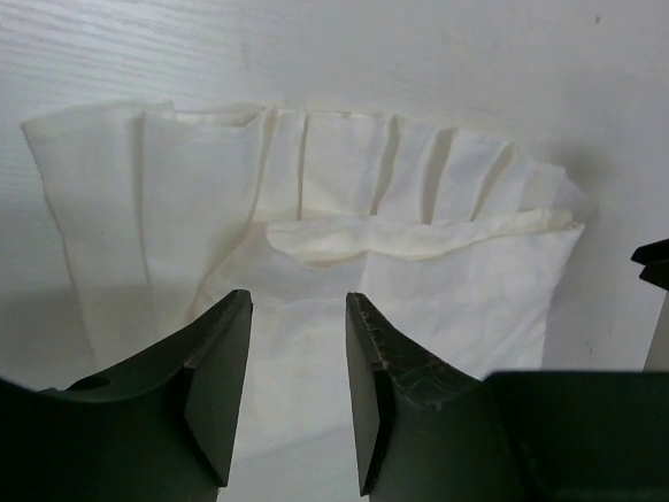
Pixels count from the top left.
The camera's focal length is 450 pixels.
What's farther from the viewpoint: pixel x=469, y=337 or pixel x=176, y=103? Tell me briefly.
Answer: Looks like pixel x=469, y=337.
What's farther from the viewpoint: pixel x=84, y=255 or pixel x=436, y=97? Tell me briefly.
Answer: Looks like pixel x=436, y=97.
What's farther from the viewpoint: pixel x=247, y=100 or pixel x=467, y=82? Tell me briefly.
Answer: Looks like pixel x=467, y=82.
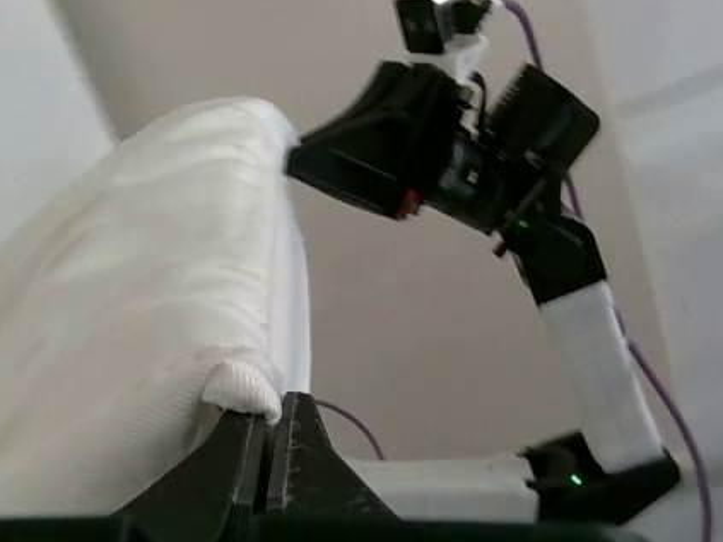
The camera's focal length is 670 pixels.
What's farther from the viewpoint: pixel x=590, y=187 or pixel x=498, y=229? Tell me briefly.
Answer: Looks like pixel x=590, y=187.
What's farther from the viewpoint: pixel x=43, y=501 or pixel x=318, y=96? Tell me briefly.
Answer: Looks like pixel x=318, y=96.
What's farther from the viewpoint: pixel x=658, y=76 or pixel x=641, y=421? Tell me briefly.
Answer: Looks like pixel x=658, y=76.
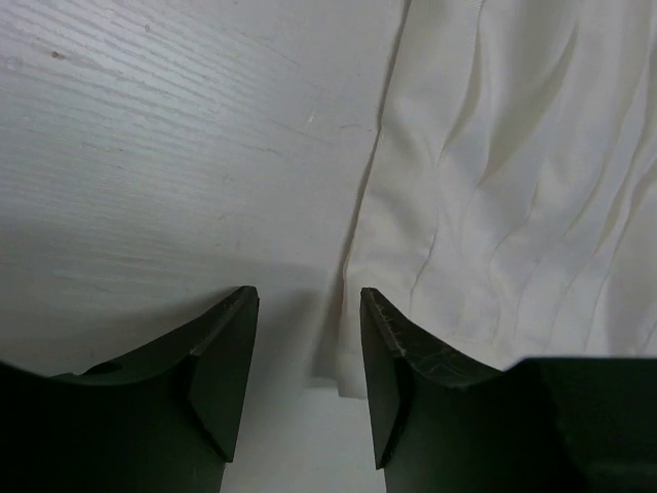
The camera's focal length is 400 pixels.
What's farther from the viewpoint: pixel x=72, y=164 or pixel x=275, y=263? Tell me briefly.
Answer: Looks like pixel x=275, y=263.
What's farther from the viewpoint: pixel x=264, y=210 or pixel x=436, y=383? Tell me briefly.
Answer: Looks like pixel x=264, y=210.
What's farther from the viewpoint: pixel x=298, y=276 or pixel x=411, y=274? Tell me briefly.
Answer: Looks like pixel x=411, y=274.
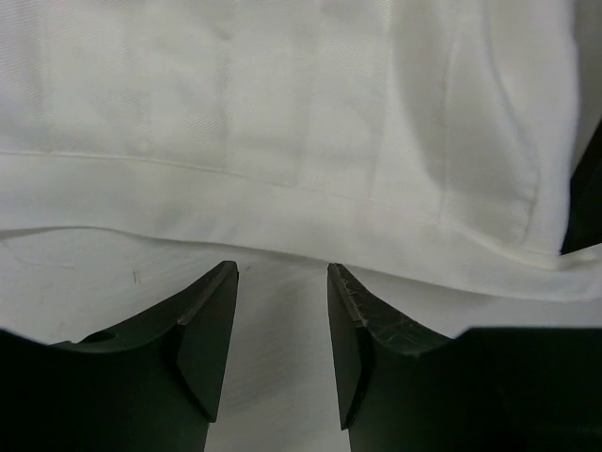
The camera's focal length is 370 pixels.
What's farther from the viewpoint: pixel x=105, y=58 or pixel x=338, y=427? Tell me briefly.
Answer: Looks like pixel x=338, y=427.
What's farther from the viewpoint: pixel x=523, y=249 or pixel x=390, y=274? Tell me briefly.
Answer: Looks like pixel x=390, y=274.
